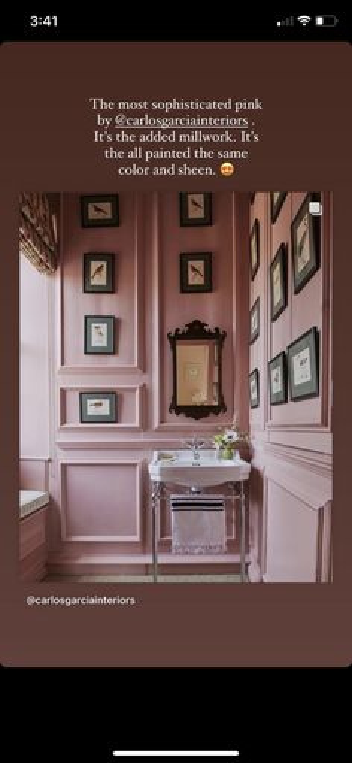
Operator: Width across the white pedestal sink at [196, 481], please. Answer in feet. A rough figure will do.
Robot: 2
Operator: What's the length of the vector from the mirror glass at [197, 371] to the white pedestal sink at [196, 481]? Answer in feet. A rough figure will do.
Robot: 3
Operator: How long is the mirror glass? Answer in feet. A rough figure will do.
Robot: 2
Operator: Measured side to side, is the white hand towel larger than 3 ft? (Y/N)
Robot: N.
